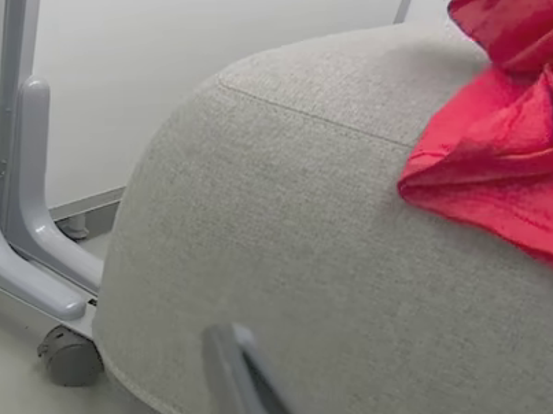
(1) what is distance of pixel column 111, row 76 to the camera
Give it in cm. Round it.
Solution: Approximately 77 cm.
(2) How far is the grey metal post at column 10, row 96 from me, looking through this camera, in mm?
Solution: The camera is 636 mm from the grey metal post at column 10, row 96.
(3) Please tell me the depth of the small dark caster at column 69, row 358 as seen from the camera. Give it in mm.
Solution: Somewhere near 602 mm.
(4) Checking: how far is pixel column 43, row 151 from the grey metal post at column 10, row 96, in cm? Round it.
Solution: 8 cm or so.
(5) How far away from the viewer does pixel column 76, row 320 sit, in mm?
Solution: It's 614 mm away.
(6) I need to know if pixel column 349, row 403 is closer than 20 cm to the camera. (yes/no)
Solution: no
